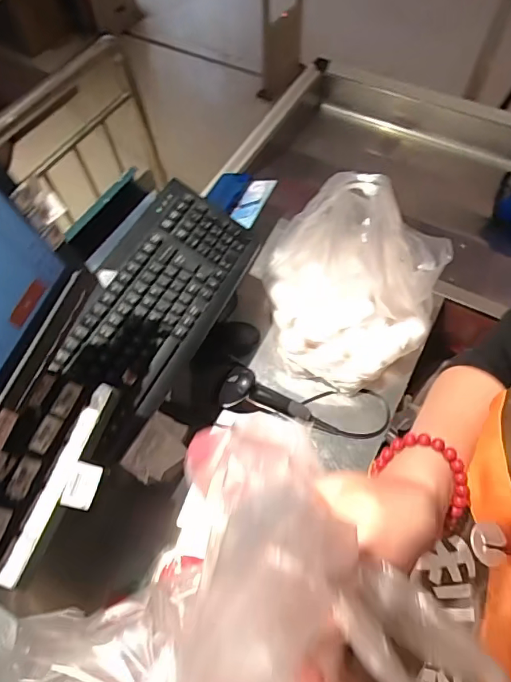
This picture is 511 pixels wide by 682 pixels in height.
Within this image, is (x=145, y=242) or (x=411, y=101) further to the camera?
(x=411, y=101)

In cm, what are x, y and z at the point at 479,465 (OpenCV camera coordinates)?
(13.7, 7.6, 27.9)

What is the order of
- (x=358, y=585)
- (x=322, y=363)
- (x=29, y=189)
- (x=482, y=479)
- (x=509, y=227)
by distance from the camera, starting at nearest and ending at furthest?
(x=358, y=585) < (x=482, y=479) < (x=29, y=189) < (x=322, y=363) < (x=509, y=227)

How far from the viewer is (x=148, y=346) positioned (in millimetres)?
588

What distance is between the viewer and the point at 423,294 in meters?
0.696

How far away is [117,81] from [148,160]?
53.5 cm

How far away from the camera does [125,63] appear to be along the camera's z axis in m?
1.578

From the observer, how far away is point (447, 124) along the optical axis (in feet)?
3.728

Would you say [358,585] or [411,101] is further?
[411,101]

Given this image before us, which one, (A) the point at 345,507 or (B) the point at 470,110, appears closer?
(A) the point at 345,507

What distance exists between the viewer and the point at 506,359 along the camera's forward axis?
345mm

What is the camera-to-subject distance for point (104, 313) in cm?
58.0

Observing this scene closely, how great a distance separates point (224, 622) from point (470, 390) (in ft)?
0.916

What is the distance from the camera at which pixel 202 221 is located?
2.192ft

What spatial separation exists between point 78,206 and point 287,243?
1.263 meters

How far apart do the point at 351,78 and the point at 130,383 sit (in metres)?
1.030

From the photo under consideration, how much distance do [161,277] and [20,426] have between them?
258mm

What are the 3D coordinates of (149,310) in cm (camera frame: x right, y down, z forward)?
(-14.0, -4.1, 60.3)

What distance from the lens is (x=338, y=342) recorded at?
27.59 inches

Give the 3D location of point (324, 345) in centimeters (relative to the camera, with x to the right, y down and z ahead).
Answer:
(10.6, 0.7, 69.7)

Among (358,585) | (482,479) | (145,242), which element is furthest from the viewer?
(145,242)

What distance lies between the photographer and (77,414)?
0.472 meters

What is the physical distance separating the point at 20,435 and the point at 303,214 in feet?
1.555
